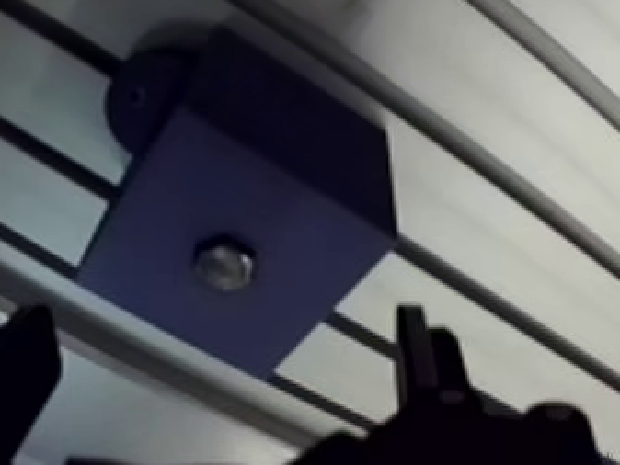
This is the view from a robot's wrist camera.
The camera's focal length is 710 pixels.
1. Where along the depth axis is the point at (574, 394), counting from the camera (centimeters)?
34.3 cm
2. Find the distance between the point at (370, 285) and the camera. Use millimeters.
306 mm
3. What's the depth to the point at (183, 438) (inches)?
14.0 in
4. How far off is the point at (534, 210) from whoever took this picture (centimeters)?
28.7 cm
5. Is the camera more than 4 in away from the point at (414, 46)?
yep
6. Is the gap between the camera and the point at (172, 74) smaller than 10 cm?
nope
